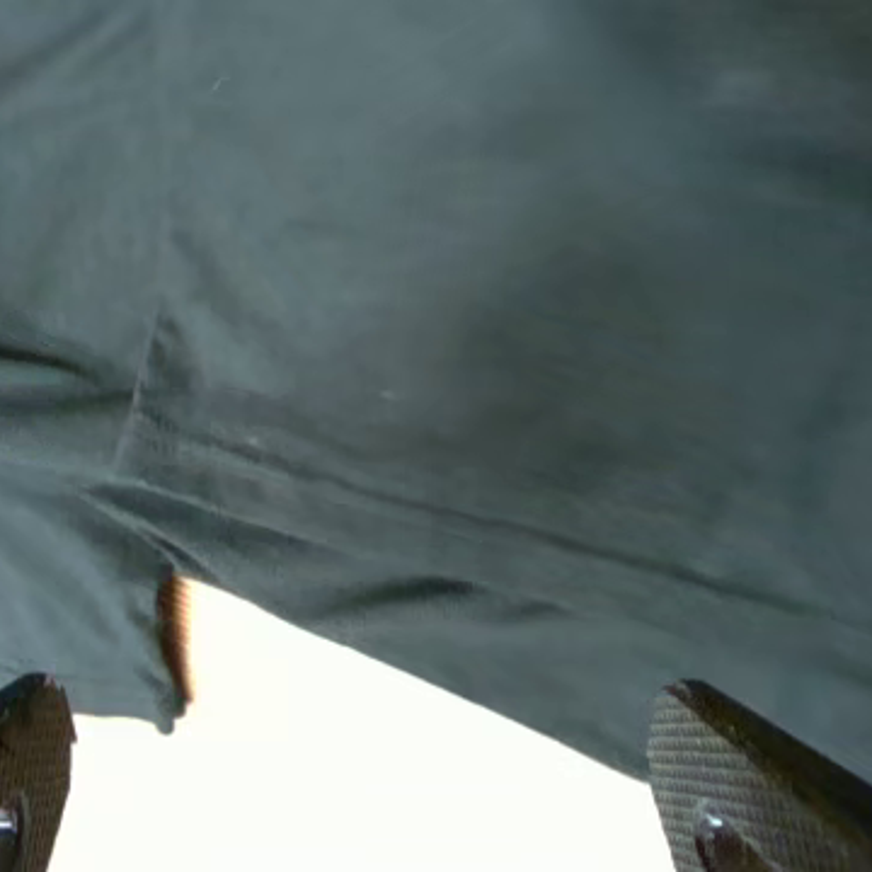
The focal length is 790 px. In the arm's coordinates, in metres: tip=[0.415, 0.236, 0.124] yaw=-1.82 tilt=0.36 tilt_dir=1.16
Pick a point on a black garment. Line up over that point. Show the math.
Black garment: at (514, 325)
Spot straight below the gripper: (534, 396)
Gap right in the picture ≈ -0.007 m
Gap up in the picture ≈ 0.018 m
Picture right, in the arm's axes = (cos(yaw), sin(yaw)) = (cos(-1.82), sin(-1.82)) = (-0.247, -0.969)
Picture up, in the arm's axes = (-sin(yaw), cos(yaw)) = (0.969, -0.247)
Move = gap right × picture right + gap up × picture up = -0.007 × (-0.247, -0.969) + 0.018 × (0.969, -0.247) = (0.019, 0.002) m
Target = tip + move = (0.415, 0.236) + (0.019, 0.002) = (0.434, 0.238) m
Length of the move = √(0.019² + 0.002²) = 0.019 m
Lined up to begin with (within 0.02 m)? 0.019 < 0.02, so yes
